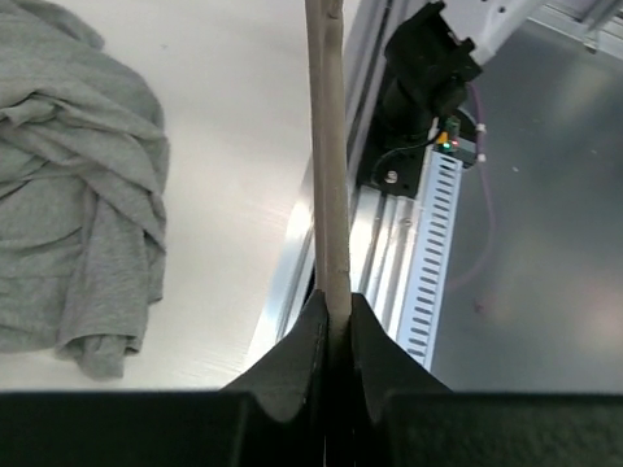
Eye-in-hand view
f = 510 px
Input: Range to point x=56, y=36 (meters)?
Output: It's 0.48 m away.
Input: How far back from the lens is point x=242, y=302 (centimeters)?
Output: I'd estimate 48 cm.
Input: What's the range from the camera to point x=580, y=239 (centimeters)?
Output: Around 58 cm.
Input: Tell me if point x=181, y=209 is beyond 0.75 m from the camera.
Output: no
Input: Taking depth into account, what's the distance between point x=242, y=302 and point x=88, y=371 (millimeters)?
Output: About 137 mm, straight-line.
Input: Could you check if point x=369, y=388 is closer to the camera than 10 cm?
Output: yes
